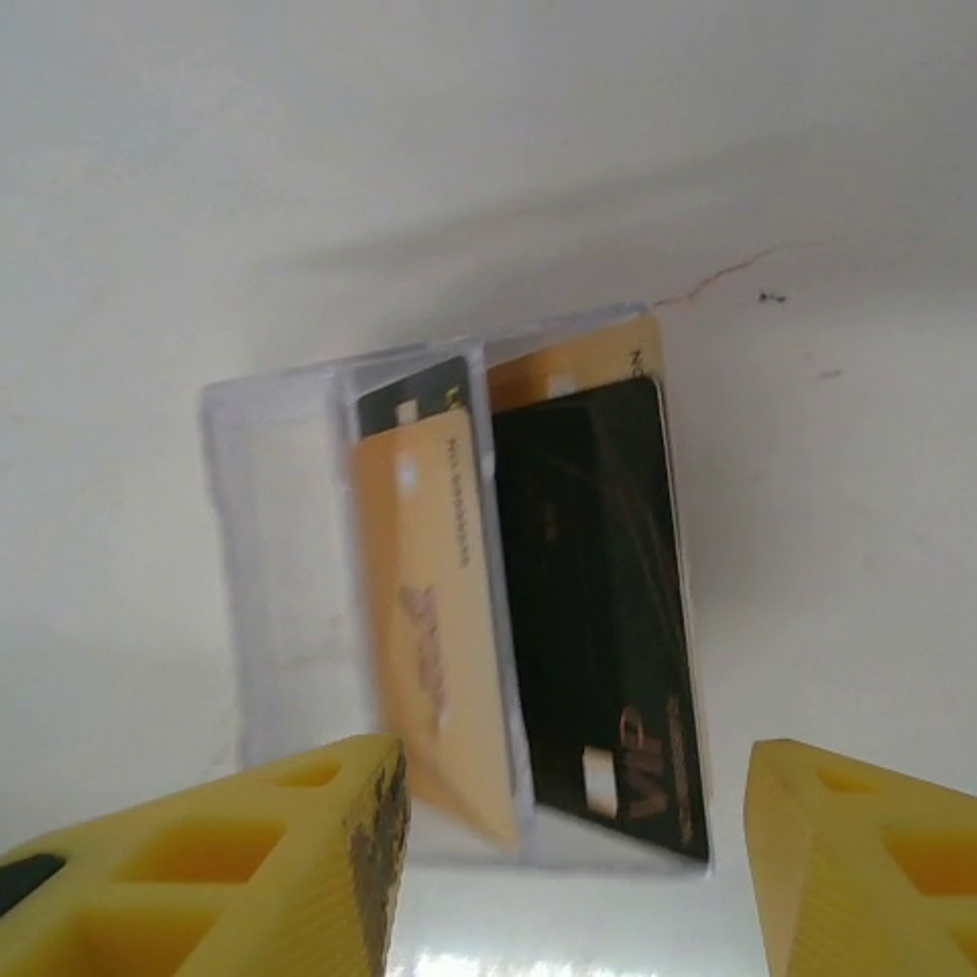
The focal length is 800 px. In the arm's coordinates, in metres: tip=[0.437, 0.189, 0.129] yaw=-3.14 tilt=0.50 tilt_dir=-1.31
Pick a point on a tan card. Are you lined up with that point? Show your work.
Tan card: at (432, 613)
Where the gripper would land: (615, 680)
Error right in the picture ~ -0.040 m
Error up in the picture ~ 0.009 m
Picture right, in the arm's axes = (cos(yaw), sin(yaw)) = (cos(-3.14), sin(-3.14)) = (-1.000, -0.002)
Picture up, in the arm's axes = (-sin(yaw), cos(yaw)) = (0.002, -1.000)
Move = error right * picture right + error up * picture up = -0.040 * (-1.000, -0.002) + 0.009 * (0.002, -1.000) = (0.040, -0.009) m
New position = tip + move = (0.437, 0.189) + (0.040, -0.009) = (0.477, 0.180) m
Distance to move = sqrt(0.040**2 + (-0.009)**2) = 0.041 m
Lined up (within 0.02 m)? 0.041 >= 0.02, so no
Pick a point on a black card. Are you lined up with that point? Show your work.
Black card: at (601, 593)
Where the gripper would land: (615, 680)
Error right in the picture ~ -0.003 m
Error up in the picture ~ 0.015 m
Picture right, in the arm's axes = (cos(yaw), sin(yaw)) = (cos(-3.14), sin(-3.14)) = (-1.000, -0.002)
Picture up, in the arm's axes = (-sin(yaw), cos(yaw)) = (0.002, -1.000)
Move = error right * picture right + error up * picture up = -0.003 * (-1.000, -0.002) + 0.015 * (0.002, -1.000) = (0.003, -0.015) m
New position = tip + move = (0.437, 0.189) + (0.003, -0.015) = (0.440, 0.174) m
Distance to move = sqrt(0.003**2 + (-0.015)**2) = 0.015 m
Lined up (within 0.02 m)? 0.015 < 0.02, so yes
